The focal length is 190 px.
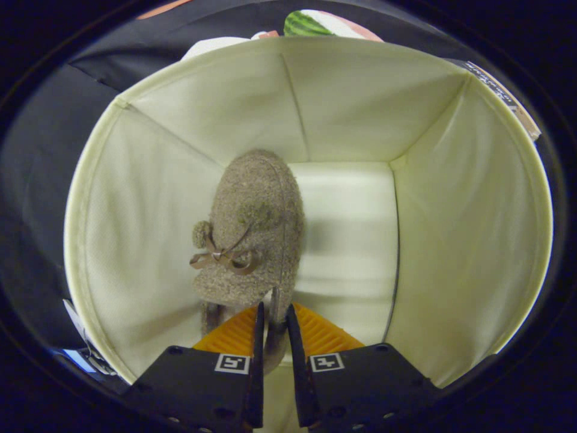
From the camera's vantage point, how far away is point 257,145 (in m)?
0.158

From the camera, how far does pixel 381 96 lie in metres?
0.082

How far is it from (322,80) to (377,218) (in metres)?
0.146

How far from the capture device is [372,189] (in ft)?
0.594

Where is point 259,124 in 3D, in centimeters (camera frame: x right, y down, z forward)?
(-2.0, -7.6, 12.4)

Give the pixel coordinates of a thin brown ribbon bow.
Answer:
[216, 256]

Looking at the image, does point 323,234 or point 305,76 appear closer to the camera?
point 305,76

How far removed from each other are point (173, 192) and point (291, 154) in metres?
0.112

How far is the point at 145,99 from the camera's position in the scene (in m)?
0.071

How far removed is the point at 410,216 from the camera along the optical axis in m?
0.148

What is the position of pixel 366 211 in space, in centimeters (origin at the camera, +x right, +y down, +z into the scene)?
(7.6, -0.6, 17.7)

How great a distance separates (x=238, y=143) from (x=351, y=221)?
13.1 centimetres

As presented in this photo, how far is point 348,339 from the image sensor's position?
0.260ft

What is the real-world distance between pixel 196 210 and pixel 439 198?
194mm

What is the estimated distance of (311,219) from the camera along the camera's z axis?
0.606ft

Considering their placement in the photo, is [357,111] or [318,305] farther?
[318,305]

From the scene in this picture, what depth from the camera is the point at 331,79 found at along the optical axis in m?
0.074

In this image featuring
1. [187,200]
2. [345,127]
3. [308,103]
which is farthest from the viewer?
[187,200]
